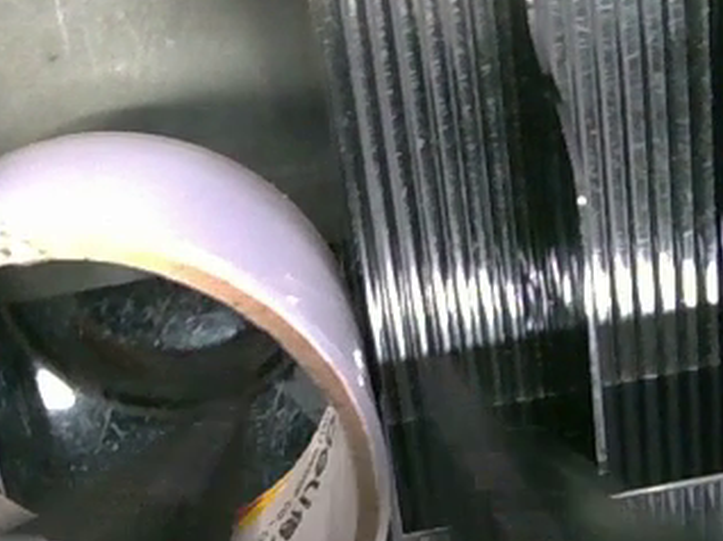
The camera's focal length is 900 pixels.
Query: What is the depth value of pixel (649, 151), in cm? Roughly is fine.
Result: Approximately 19 centimetres.
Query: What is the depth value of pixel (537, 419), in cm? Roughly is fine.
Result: Approximately 20 centimetres.
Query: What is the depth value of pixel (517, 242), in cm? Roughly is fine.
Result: Approximately 19 centimetres.
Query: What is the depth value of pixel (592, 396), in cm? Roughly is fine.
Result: Approximately 19 centimetres.
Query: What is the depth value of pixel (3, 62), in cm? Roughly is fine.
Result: Approximately 17 centimetres.
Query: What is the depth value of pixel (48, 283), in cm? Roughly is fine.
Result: Approximately 19 centimetres.
